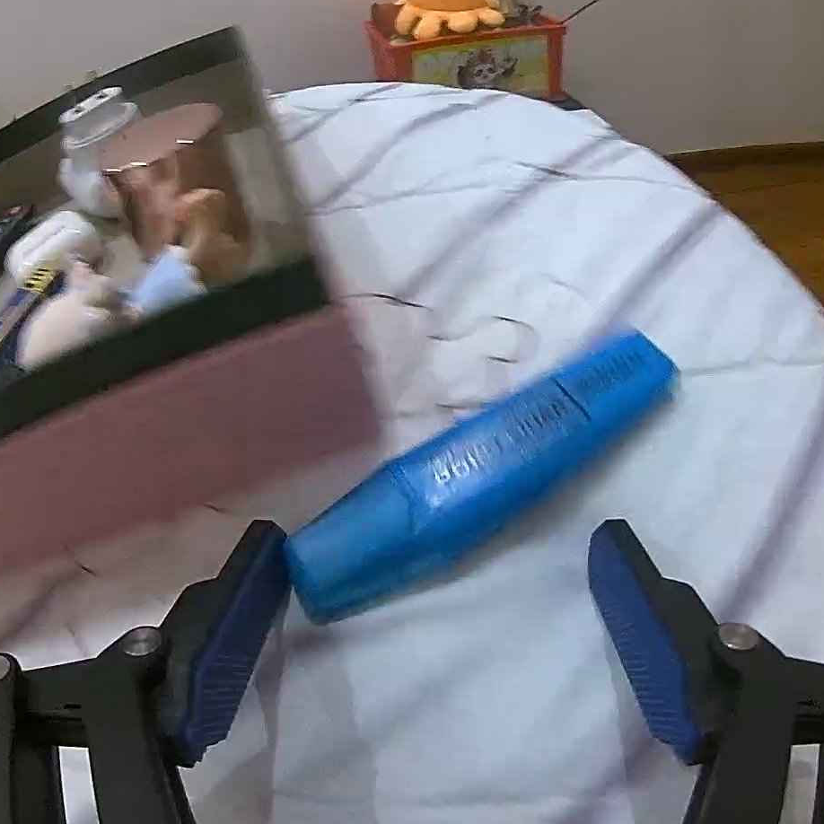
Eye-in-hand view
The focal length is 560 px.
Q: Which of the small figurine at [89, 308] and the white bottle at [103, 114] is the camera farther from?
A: The white bottle is the more distant one.
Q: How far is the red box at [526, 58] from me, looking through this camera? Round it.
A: Roughly 86 cm from the viewpoint.
